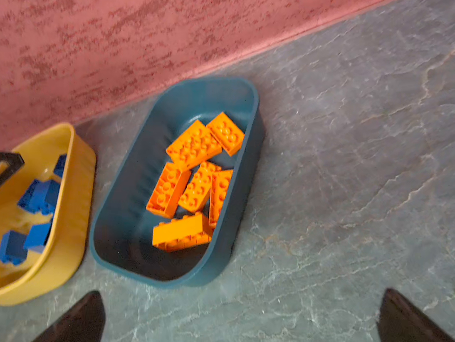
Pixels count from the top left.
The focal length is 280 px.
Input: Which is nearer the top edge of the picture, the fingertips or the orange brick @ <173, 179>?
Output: the orange brick @ <173, 179>
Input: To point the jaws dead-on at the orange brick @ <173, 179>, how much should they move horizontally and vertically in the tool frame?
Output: 8.0 cm left and 11.5 cm down
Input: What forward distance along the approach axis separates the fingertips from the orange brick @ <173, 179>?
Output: 25.5 cm
